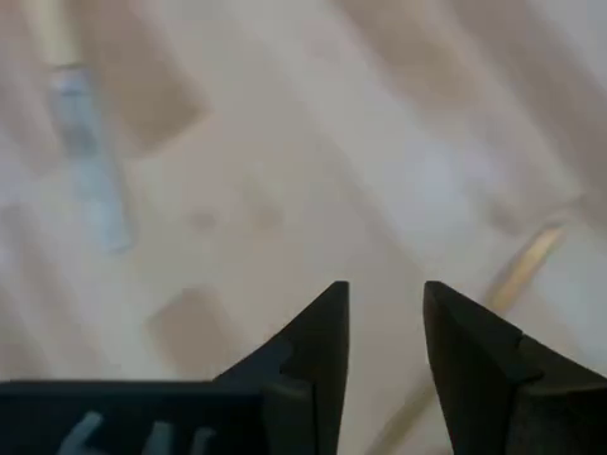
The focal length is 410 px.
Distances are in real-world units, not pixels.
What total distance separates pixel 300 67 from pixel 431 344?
0.616ft

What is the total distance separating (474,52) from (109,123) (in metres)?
0.21

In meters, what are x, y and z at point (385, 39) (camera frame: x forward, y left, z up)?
(0.227, -0.046, 0.106)

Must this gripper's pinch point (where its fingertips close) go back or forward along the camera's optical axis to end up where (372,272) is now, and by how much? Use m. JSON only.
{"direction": "forward", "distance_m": 0.109}

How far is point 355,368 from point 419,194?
0.10 meters

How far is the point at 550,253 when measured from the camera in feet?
0.63

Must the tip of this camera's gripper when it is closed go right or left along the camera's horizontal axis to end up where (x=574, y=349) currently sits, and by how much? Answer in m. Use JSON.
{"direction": "right", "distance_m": 0.108}

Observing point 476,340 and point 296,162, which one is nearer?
point 476,340

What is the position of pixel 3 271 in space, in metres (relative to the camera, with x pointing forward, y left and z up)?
(0.258, 0.175, -0.026)

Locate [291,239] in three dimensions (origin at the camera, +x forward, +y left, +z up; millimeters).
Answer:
(225, 6, -7)

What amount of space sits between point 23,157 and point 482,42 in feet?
0.91

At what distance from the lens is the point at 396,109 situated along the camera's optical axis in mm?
223

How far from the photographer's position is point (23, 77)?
0.902 ft

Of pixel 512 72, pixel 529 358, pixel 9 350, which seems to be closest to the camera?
pixel 529 358

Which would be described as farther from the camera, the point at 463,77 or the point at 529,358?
the point at 463,77

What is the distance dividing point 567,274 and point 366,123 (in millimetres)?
132

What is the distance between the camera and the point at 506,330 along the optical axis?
0.07 m

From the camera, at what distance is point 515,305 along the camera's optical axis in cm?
19.3

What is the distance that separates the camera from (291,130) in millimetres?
231

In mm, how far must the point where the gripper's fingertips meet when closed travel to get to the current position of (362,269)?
111

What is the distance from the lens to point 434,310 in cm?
8.8

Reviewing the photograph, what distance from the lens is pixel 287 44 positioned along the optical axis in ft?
0.77

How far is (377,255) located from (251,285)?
0.229 feet

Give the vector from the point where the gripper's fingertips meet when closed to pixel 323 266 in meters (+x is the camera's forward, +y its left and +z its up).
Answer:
(0.115, 0.012, -0.002)

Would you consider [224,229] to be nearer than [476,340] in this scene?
No

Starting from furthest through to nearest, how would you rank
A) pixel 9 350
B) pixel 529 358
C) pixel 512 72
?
pixel 9 350 → pixel 512 72 → pixel 529 358

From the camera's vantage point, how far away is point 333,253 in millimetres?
222
